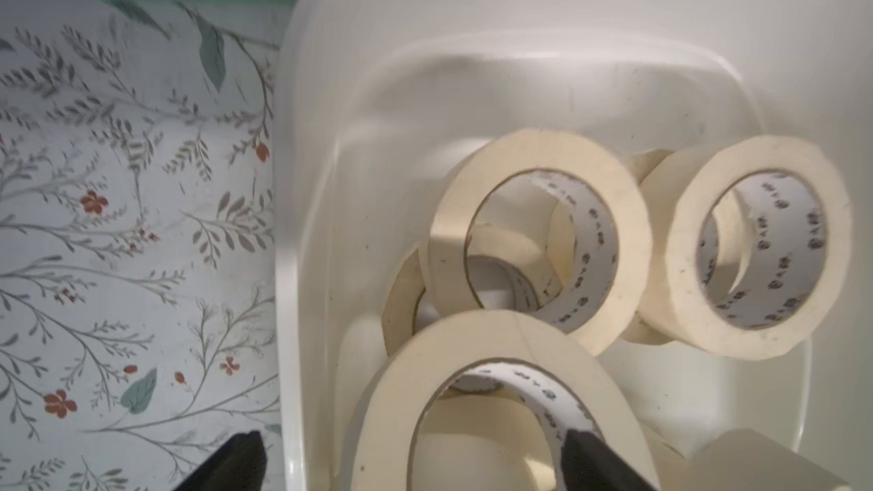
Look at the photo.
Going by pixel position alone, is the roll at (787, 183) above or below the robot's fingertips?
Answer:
above
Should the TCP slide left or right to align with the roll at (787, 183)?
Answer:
right
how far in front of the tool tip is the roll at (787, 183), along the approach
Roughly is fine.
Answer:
5 in
